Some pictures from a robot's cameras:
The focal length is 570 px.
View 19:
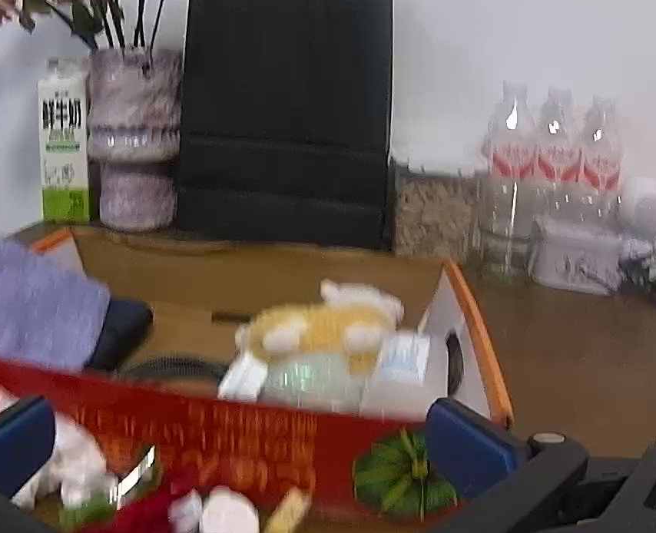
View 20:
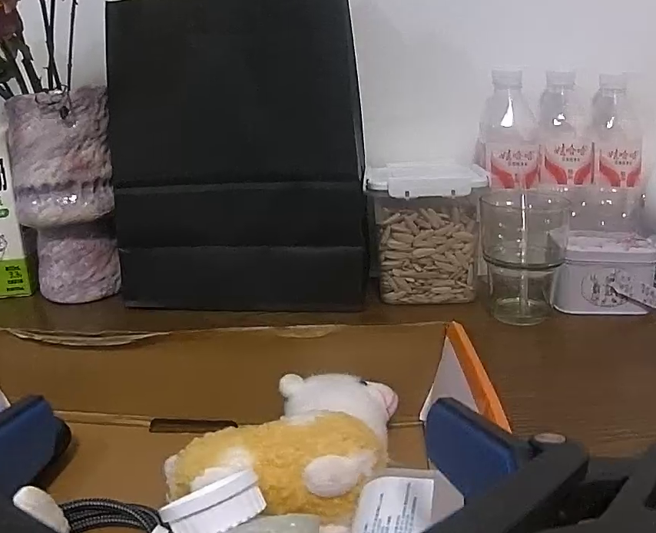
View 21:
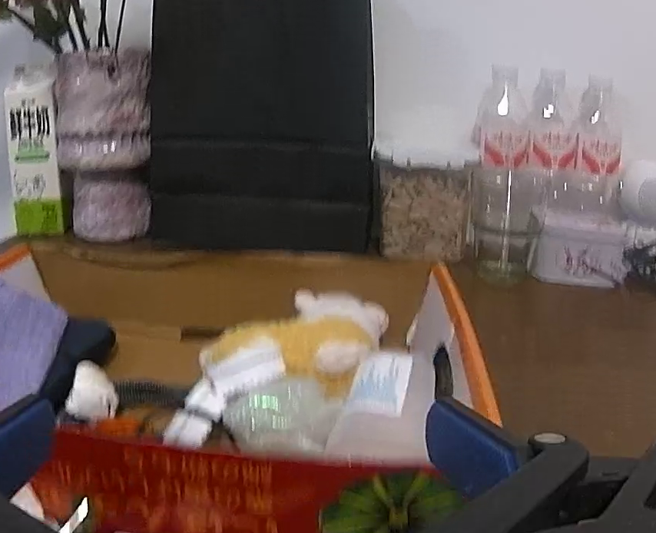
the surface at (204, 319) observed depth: 44.2cm.
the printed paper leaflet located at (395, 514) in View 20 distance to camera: 18.6cm.
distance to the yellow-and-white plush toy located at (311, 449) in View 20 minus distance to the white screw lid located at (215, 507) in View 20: 4.5cm.
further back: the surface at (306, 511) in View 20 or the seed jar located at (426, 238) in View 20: The seed jar located at (426, 238) in View 20.
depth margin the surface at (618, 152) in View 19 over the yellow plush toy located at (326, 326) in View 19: 30.4cm.
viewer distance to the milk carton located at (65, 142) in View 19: 72.5cm.
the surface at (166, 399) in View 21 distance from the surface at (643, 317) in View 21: 45.0cm.
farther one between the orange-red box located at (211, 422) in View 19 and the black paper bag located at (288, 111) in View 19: The black paper bag.
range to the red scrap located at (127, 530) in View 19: 20.5cm.
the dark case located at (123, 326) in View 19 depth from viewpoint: 40.3cm.
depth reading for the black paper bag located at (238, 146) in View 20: 53.6cm.
